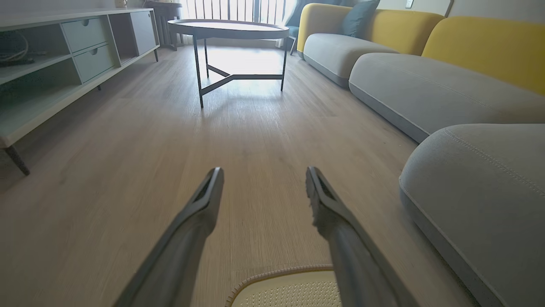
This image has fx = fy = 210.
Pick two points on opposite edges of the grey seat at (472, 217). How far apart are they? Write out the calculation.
Real size ≈ 41.5 cm
Edges: (472, 124), (472, 292)
Size in pixels = 292 − 124 = 168 px
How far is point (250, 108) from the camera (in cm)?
137.7
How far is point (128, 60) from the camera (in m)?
1.57
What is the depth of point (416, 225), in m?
0.68
